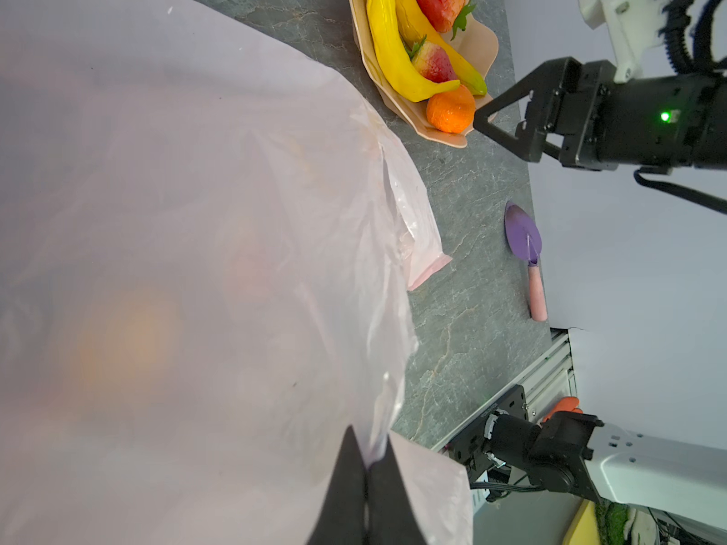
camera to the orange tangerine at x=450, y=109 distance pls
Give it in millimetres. about 346 millimetres
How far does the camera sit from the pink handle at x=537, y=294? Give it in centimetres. about 58.2 centimetres
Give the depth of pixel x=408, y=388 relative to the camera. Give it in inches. about 15.5 inches
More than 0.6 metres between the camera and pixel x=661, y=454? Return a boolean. false
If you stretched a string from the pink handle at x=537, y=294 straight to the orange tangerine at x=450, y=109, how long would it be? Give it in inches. about 15.4 inches
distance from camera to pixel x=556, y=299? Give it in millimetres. about 669 millimetres
